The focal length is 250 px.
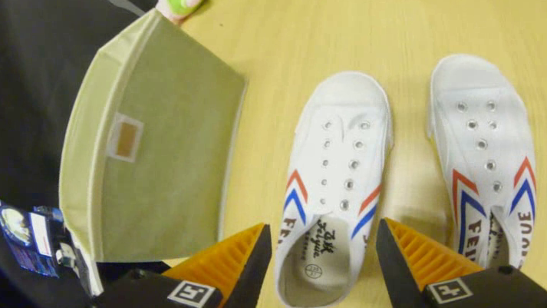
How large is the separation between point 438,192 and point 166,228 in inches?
10.36

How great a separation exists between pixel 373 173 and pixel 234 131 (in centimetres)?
19.5

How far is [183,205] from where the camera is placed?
0.833 ft

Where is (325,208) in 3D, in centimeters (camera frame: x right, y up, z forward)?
(4.0, -5.0, 19.6)

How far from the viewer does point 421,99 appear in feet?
0.69

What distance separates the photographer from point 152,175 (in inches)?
8.65

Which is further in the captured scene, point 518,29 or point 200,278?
point 518,29

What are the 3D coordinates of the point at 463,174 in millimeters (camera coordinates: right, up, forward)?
(126, -19, 134)

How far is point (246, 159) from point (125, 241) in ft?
0.59

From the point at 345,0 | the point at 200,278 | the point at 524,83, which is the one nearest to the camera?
the point at 200,278

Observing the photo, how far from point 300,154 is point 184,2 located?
0.52 m

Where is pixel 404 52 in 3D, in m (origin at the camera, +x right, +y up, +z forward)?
(0.141, 0.129, 0.227)

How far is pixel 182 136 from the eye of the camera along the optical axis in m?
0.25

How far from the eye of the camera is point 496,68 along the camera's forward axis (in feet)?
0.43

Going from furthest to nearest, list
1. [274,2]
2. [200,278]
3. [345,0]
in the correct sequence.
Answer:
1. [274,2]
2. [345,0]
3. [200,278]

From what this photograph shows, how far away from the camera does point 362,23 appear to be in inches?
10.41

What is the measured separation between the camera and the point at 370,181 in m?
0.18

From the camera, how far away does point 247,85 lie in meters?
0.34

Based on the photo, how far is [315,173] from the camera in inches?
8.12

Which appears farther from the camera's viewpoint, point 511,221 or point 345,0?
point 345,0

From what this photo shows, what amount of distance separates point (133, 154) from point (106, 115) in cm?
4.7

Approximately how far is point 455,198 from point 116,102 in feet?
0.90

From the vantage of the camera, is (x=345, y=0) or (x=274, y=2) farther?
(x=274, y=2)
